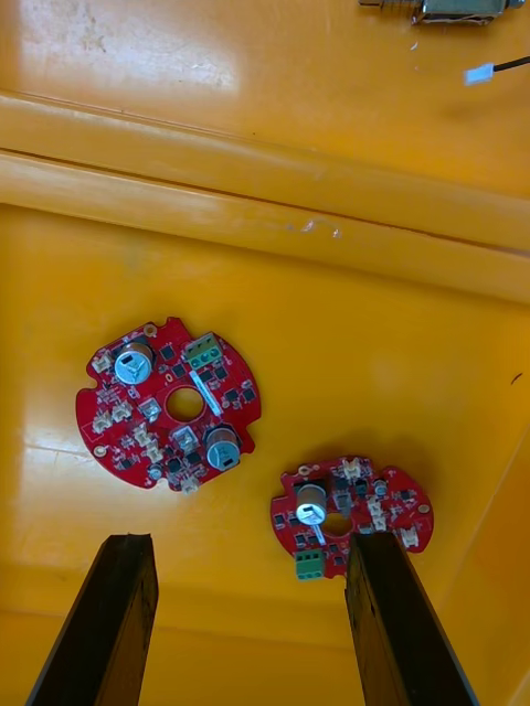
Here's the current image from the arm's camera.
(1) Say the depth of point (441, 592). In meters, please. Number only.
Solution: 0.282
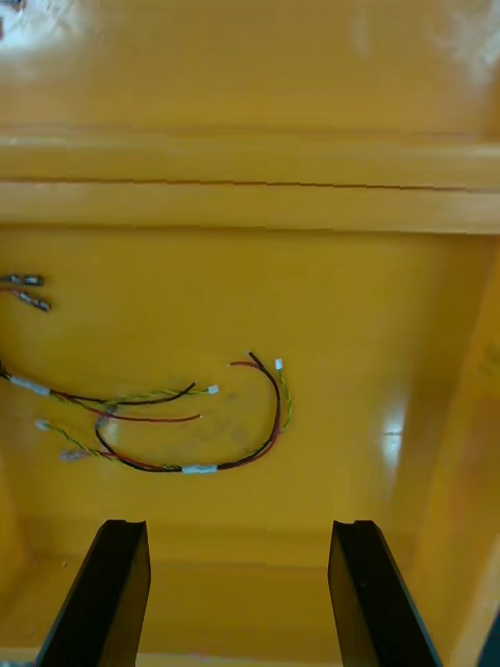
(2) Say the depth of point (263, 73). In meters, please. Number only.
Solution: 0.184
